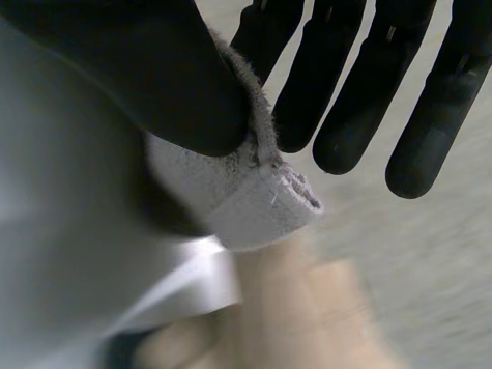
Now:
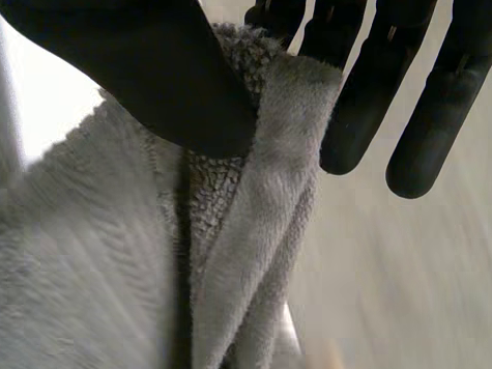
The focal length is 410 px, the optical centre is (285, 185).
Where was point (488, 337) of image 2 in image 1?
[429, 191]
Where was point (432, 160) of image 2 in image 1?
on the gripper
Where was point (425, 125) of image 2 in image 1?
on the gripper
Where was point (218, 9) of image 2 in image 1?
out of view
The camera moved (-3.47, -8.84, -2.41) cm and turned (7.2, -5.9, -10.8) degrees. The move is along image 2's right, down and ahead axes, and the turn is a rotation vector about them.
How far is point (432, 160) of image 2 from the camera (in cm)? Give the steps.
In image 1: it moves with the camera, so can't triangulate
Depth by eye ~ 12.2 cm
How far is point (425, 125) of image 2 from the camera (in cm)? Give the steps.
In image 1: it moves with the camera, so can't triangulate
Depth by eye ~ 12.2 cm
